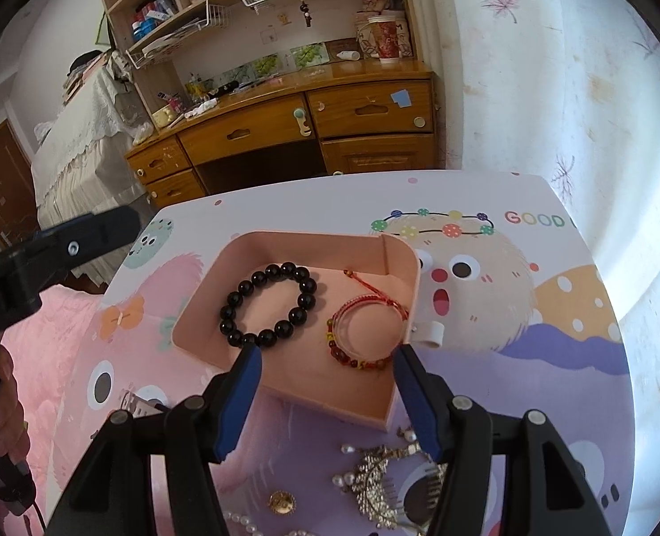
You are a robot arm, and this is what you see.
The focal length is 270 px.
how far the gold brooch near (378, 482) from the desk near (526, 363) -> approximately 13.5 centimeters
In this picture, how far from the camera is the gold brooch near (378, 482)? -> approximately 13.0 centimeters
Looking at this photo, what's the depth of the small gold pendant near (281, 502)? -> approximately 12.9 centimeters
For this image, is the desk near (526, 363) less than 30 centimeters away from the camera? -> yep
What depth does the camera see the spot at pixel (337, 223) at? -> approximately 29.9 centimeters
